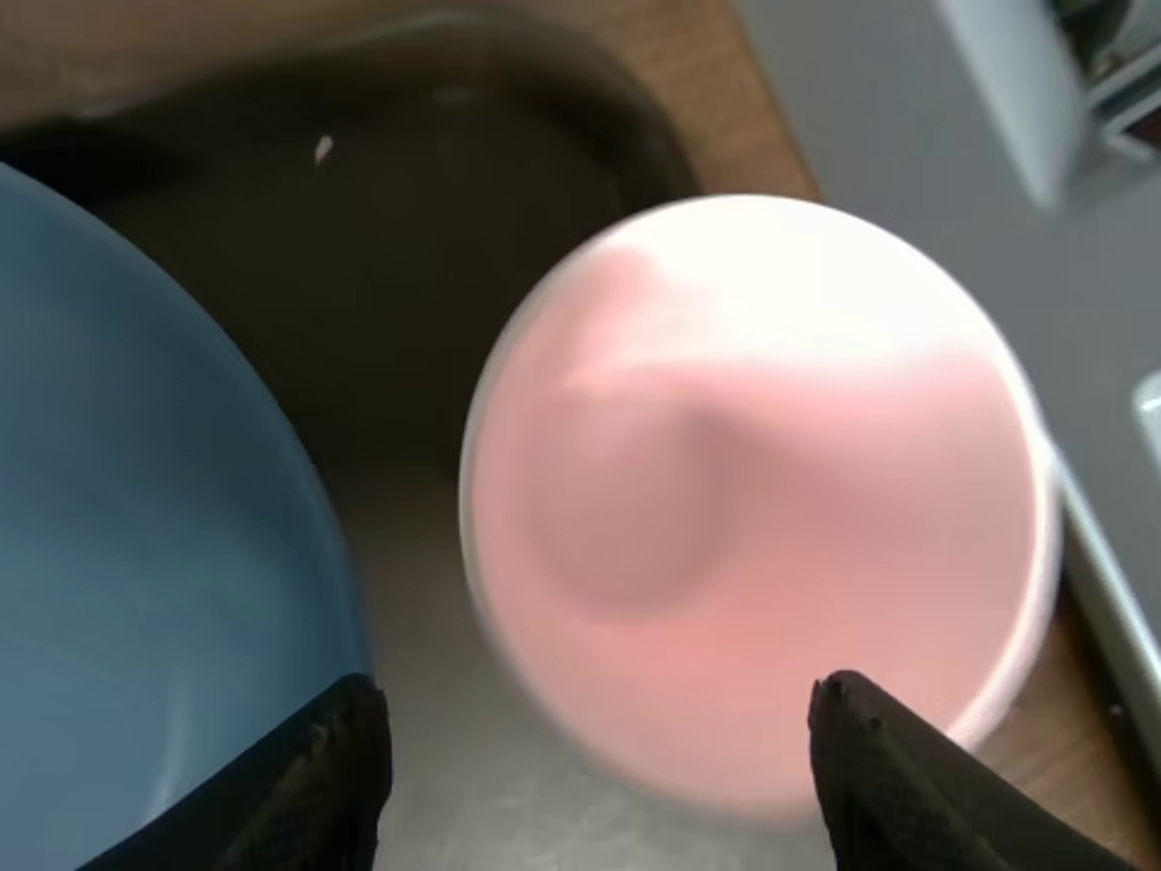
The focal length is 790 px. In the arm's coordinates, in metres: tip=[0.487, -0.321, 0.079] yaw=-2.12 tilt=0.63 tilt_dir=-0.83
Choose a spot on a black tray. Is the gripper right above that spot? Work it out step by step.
Black tray: pixel (359, 182)
Going straight down, the gripper lands at: (518, 644)
Gap right in the image: about -0.039 m
Gap up in the image: about 0.102 m
Image right, in the arm's axes = (cos(yaw), sin(yaw)) = (cos(-2.12), sin(-2.12)) = (-0.522, -0.853)
Image up, in the arm's axes = (-sin(yaw), cos(yaw)) = (0.853, -0.522)
Move = gap right * image right + gap up * image up = -0.039 * (-0.522, -0.853) + 0.102 * (0.853, -0.522) = (0.107, -0.020) m
Target = tip + move = (0.487, -0.321) + (0.107, -0.020) = (0.594, -0.341) m
Distance to move = sqrt(0.107^2 + (-0.020)^2) = 0.109 m
Lined up (within 0.02 m)? 0.109 >= 0.02, so no
